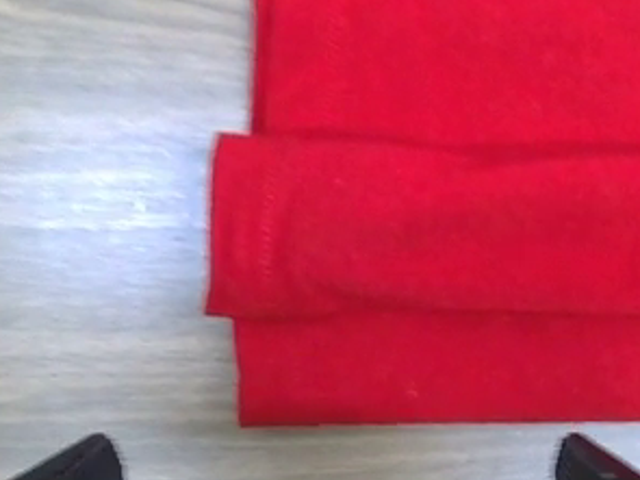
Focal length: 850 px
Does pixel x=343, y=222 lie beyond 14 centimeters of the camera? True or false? true
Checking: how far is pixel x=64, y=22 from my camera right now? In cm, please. 22.7
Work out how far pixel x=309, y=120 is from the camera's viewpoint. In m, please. 0.225
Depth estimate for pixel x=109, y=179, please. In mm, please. 226
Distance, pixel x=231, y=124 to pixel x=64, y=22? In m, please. 0.049
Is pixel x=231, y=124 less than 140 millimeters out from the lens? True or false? false
